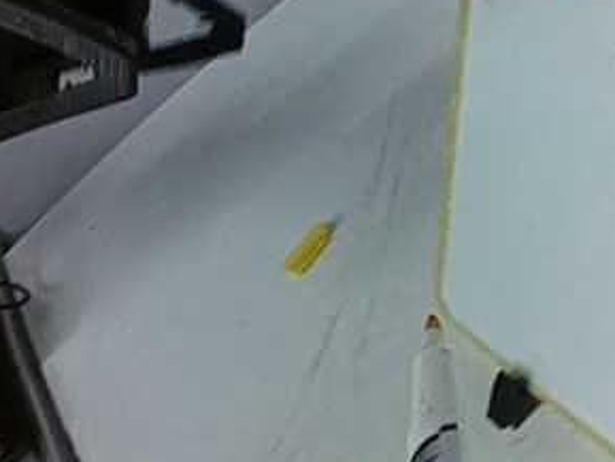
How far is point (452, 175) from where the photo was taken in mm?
368

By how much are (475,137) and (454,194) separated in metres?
0.039

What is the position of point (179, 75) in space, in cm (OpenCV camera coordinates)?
(-13.3, -15.6, 73.3)

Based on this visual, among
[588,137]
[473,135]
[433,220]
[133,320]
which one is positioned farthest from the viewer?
[133,320]

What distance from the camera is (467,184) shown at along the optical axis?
0.358 m

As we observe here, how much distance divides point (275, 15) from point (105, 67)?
0.532 meters

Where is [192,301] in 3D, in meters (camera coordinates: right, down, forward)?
(-0.087, 0.053, 0.551)

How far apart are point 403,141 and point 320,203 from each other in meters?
0.077

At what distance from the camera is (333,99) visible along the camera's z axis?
607 mm

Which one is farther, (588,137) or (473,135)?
(473,135)

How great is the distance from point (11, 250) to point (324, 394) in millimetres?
428

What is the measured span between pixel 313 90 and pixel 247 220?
136mm

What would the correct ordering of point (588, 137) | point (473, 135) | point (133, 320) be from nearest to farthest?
point (588, 137) < point (473, 135) < point (133, 320)

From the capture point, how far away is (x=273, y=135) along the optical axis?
2.022 feet

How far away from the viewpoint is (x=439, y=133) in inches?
20.71

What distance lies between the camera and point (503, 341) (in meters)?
0.370

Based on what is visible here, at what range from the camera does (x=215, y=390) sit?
491mm

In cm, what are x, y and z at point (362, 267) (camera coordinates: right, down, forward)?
(3.7, 2.4, 49.1)

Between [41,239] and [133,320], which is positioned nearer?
[133,320]

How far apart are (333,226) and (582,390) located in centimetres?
24.0

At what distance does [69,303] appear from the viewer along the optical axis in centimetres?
62.6

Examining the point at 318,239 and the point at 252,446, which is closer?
the point at 252,446

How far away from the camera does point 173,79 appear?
2.416 feet
